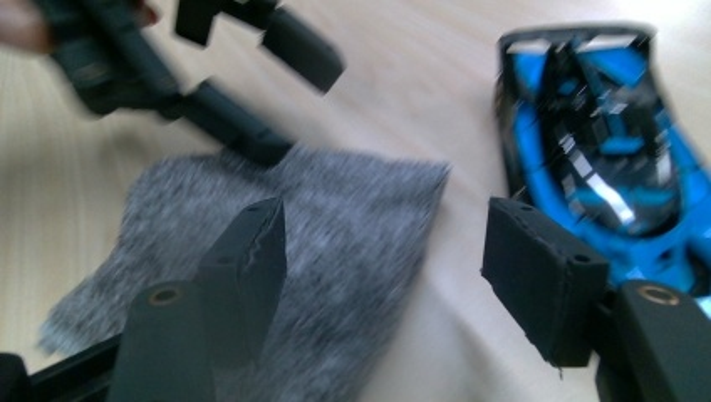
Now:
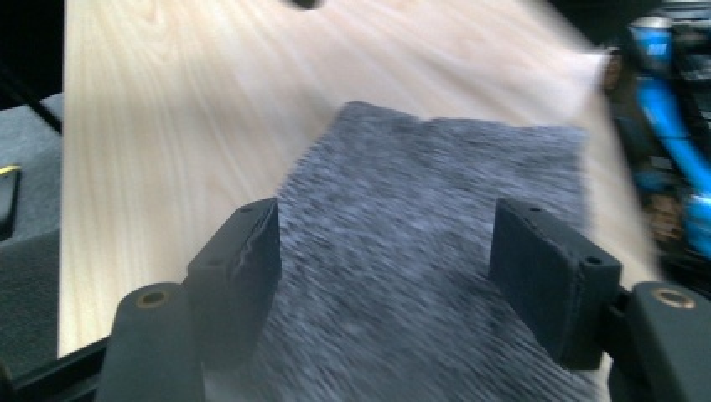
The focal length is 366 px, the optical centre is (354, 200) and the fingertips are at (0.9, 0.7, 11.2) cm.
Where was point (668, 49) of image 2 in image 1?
[540, 76]
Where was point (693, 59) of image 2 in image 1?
[564, 87]
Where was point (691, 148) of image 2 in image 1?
[549, 181]
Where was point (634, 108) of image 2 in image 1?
[509, 137]
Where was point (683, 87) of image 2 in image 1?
[547, 118]
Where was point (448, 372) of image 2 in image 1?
out of view
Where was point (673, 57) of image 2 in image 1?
[543, 85]
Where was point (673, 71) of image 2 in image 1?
[541, 99]
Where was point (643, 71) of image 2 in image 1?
[518, 98]
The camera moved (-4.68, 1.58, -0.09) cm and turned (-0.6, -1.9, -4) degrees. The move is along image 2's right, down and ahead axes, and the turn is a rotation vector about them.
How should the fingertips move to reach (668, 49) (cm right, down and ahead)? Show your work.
Match in image 1: (540, 76)
Lens distortion: small
Corrected for the turn = (540, 76) rotated by (0.6, 1.9, 4) degrees = (565, 83)
Shift in x = 565 - 668 = -103 px
Pixels from centre = 565 - 354 = 211 px
Depth = (focal length * move right - pixels from centre * move ahead) / shift = (366 * (-4.68) - 211 * (-0.09)) / (-103) = (-1712.88 - (-18.99)) / (-103) = -1693.89 / (-103) = 16.4 cm
Right of the camera: about 14.2 cm
Down from the camera: about -6.9 cm
From the fingertips = (right, down, depth) - fingertips = (14.2, -6.9, 16.4) - (0.9, 0.7, 11.2) = (13.3, -7.6, 5.2) cm
Between the fingers? no
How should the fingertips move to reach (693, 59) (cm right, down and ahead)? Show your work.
Match in image 1: (564, 87)
Lens distortion: small
Corrected for the turn = (564, 87) rotated by (0.6, 1.9, 4) degrees = (589, 96)
Shift in x = 589 - 693 = -104 px
Pixels from centre = 589 - 354 = 235 px
Depth = (focal length * move right - pixels from centre * move ahead) / shift = (366 * (-4.68) - 235 * (-0.09)) / (-104) = (-1712.88 - (-21.15)) / (-104) = -1691.73 / (-104) = 16.3 cm
Right of the camera = (x - centre x) * depth / focal length = (693 - 354) * 16.3 / 366 = 15.1 cm
Down from the camera = (y - centre y) * depth / focal length = (59 - 200) * 16.3 / 366 = -6.3 cm
From the fingertips = (right, down, depth) - fingertips = (15.1, -6.3, 16.3) - (0.9, 0.7, 11.2) = (14.2, -7.0, 5.1) cm
Between the fingers? no
